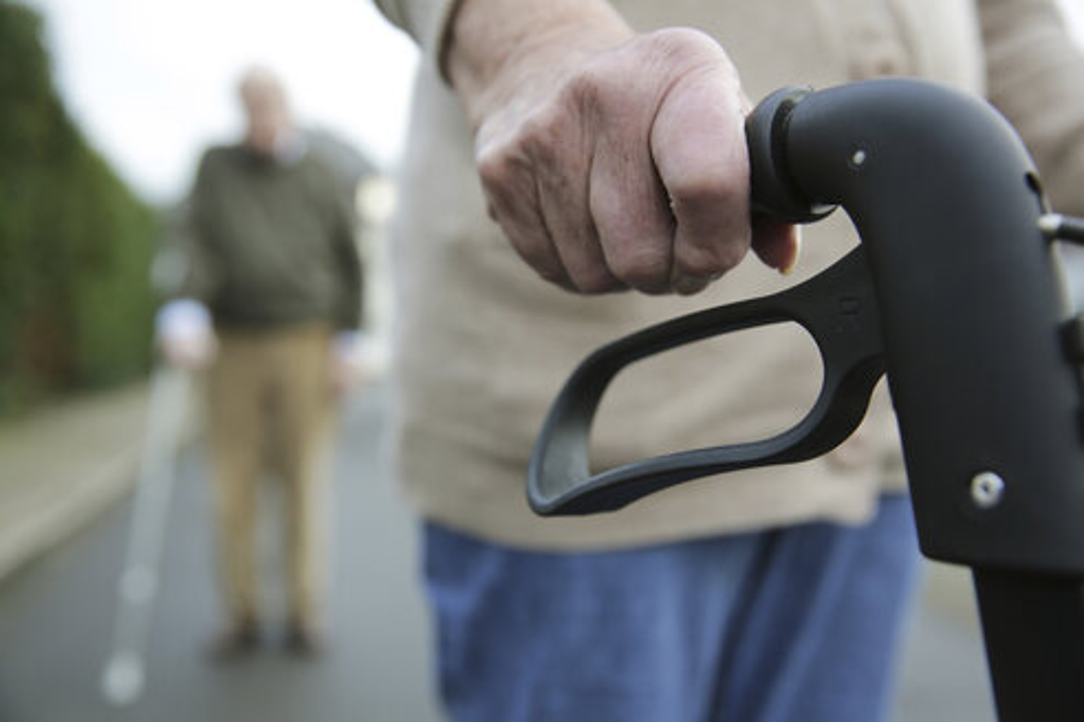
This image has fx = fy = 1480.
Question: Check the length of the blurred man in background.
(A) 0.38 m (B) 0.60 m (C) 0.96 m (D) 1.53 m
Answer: (D)

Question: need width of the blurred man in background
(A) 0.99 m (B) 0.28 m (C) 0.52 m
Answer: (C)

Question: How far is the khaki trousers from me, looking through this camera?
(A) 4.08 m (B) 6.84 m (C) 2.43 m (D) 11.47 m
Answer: (A)

